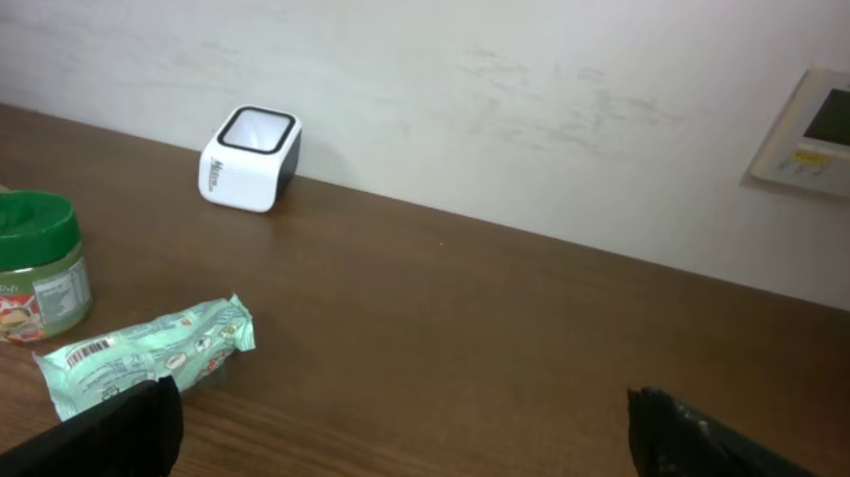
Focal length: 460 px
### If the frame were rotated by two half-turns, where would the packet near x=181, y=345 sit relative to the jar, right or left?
right

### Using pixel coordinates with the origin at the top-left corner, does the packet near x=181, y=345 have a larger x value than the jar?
yes

